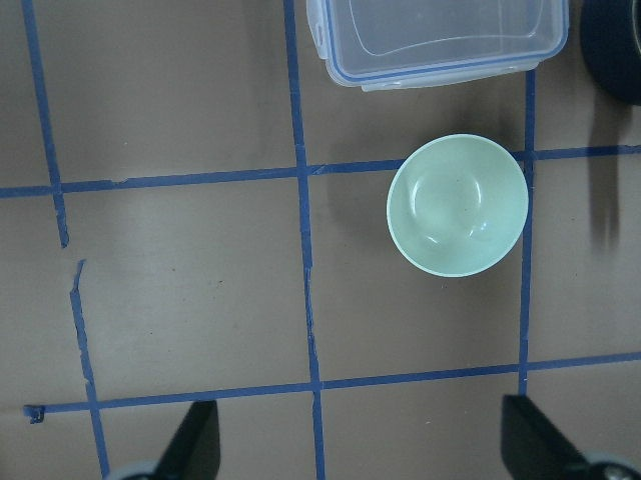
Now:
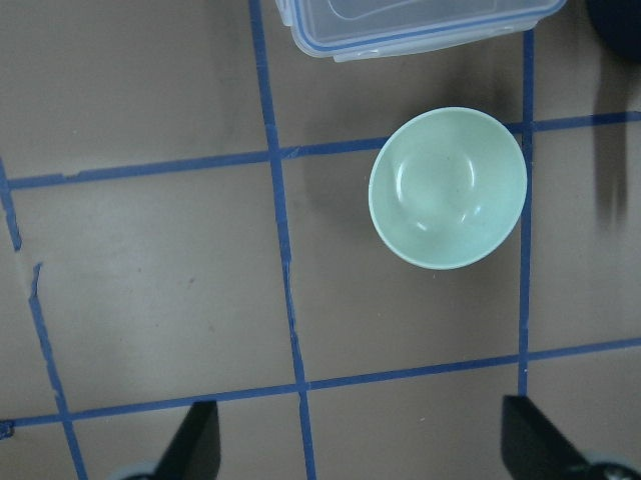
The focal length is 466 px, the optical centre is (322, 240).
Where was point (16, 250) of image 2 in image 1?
[63, 247]
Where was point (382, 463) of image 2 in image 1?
[387, 464]
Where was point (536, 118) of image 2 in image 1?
[536, 148]
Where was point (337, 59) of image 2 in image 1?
[364, 89]
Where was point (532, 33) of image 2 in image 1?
[533, 73]
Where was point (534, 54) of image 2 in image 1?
[536, 91]
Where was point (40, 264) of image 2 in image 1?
[83, 260]
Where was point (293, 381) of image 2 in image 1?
[308, 380]
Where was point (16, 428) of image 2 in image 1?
[46, 414]
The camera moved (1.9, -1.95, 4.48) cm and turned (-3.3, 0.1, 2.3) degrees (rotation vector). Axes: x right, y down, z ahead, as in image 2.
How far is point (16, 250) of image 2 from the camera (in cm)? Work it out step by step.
Same point in image 1: (63, 247)
Lens distortion: small
Corrected for the turn = (63, 247) rotated by (3.3, -0.1, -2.3) degrees = (62, 231)
Shift in x = 62 - 16 = 46 px
Pixels from centre = 62 - 322 = -260 px
Depth = (focal length · move right - pixels from centre · move ahead) / shift = (466 · 1.9 - (-260) · 4.48) / 46 = (885.4 - (-1164.8)) / 46 = 2050.2 / 46 = 44.6 cm
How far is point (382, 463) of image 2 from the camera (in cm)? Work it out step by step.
Same point in image 1: (387, 464)
Lens distortion: small
Corrected for the turn = (387, 464) rotated by (3.3, -0.1, -2.3) degrees = (393, 429)
Shift in y = 429 - 463 = -34 px
Pixels from centre = 429 - 240 = 189 px
Depth = (focal length · move down - pixels from centre · move ahead) / shift = (466 · (-1.95) - 189 · 4.48) / (-34) = (-908.7 - 846.72) / (-34) = -1755.42 / (-34) = 51.6 cm
